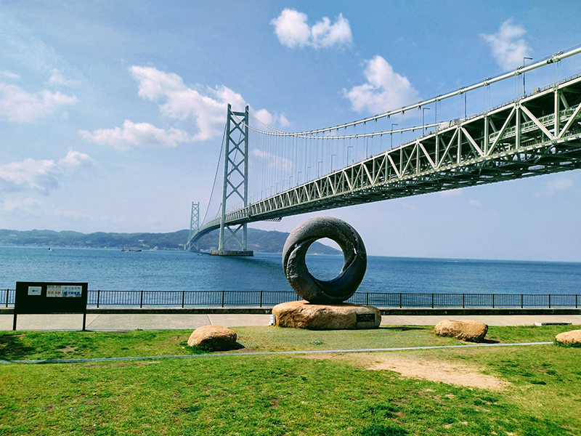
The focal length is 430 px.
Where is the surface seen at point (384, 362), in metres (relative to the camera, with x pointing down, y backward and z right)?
(2.67, -7.98, 1.74)

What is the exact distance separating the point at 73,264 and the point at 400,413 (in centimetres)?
8535

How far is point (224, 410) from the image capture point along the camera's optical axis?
5262mm

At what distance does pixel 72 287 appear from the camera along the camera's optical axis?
35.1 feet

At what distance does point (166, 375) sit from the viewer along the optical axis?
6.54 metres

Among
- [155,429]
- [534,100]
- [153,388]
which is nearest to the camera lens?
[155,429]

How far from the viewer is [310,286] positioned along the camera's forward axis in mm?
12414

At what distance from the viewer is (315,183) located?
49.9 metres

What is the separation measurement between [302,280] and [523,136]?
60.9 feet

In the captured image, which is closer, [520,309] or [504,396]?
[504,396]

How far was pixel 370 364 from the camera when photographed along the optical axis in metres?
7.76

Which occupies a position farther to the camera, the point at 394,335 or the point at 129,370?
the point at 394,335

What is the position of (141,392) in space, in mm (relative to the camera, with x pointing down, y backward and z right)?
(2322, -5719, -1984)

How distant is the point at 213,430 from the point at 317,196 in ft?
157

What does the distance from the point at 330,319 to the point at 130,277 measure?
45728 mm

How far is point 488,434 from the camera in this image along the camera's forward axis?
4.86 m

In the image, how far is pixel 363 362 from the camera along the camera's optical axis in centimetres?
786

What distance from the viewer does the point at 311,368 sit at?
288 inches

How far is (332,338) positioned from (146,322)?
18.1ft

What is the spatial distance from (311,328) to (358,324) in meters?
1.31

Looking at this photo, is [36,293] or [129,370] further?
[36,293]

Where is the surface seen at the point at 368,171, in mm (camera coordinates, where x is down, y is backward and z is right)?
(-4579, -42062, 7632)

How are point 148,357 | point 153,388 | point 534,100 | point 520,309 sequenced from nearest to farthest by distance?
point 153,388 → point 148,357 → point 520,309 → point 534,100
